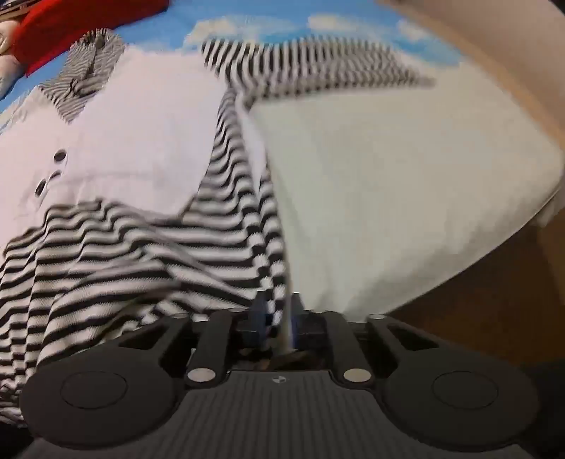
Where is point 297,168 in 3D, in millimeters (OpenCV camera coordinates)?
(15, -64, 241)

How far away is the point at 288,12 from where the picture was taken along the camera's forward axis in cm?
46.3

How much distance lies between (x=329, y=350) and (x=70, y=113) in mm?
459

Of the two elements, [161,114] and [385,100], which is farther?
[385,100]

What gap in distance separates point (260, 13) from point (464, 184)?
561mm

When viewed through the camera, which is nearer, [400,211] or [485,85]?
[400,211]

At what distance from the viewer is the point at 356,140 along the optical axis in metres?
0.265

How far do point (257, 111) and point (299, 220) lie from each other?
14.6 cm

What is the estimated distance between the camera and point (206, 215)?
211mm

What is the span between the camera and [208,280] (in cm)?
17.1

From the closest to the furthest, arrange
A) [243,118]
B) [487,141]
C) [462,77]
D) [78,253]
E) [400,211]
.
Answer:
[78,253] < [400,211] < [243,118] < [487,141] < [462,77]

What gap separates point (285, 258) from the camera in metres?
0.201

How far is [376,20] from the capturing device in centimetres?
50.0

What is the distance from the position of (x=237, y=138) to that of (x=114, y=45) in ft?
1.577

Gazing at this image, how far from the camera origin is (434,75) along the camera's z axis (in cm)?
37.9

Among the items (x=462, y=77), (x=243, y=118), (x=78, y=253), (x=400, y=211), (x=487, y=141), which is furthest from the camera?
(x=462, y=77)

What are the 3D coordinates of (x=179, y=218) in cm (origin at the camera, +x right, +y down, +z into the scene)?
(-8.4, -1.6, 20.6)

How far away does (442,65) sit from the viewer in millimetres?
414

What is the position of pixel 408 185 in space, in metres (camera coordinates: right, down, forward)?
(0.130, -0.052, 0.245)

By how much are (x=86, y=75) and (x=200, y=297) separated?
0.492 m

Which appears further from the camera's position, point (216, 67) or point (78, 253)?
point (216, 67)

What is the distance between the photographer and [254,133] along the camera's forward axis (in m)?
0.254

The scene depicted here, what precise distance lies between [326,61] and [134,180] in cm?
32.9
